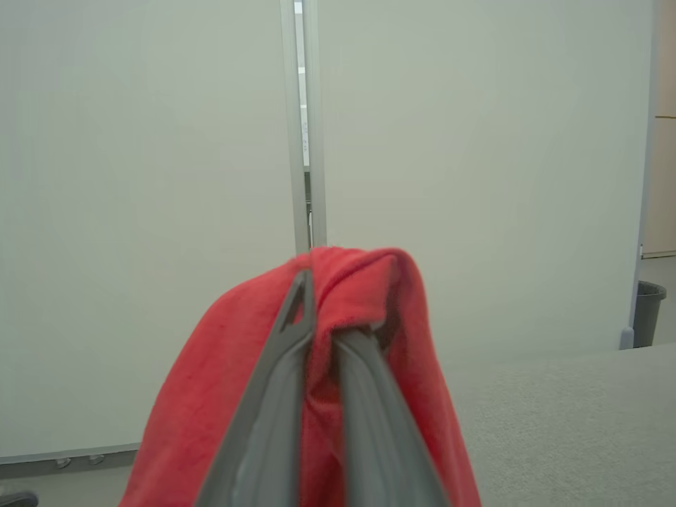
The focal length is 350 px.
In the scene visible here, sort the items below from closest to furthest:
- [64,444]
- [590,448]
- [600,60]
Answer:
[590,448] → [64,444] → [600,60]

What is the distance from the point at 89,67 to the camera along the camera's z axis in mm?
696

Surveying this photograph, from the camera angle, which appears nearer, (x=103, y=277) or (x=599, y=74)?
(x=103, y=277)

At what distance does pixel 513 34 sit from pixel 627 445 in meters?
0.935

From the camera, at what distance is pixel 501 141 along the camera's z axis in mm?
935

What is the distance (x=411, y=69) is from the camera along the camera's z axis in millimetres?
860

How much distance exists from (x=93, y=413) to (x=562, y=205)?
53.55 inches

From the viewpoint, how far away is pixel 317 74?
0.814m

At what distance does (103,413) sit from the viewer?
810 mm

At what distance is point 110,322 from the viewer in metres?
0.784

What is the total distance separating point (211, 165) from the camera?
0.789 metres

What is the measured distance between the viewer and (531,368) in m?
0.608

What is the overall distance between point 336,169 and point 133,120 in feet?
1.579

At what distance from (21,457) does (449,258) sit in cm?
122.0

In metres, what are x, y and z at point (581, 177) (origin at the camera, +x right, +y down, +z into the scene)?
(0.676, -0.212, 1.000)

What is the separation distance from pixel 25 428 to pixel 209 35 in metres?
1.052

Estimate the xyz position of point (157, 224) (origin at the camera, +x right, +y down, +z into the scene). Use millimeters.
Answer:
(-427, -68, 780)

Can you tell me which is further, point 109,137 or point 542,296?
point 542,296

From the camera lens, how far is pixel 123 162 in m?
0.742

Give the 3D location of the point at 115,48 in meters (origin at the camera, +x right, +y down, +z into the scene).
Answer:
(-0.490, -0.453, 0.703)

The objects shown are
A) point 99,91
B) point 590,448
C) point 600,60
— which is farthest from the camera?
point 600,60

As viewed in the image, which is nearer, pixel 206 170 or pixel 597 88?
pixel 206 170

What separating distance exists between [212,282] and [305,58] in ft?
1.911
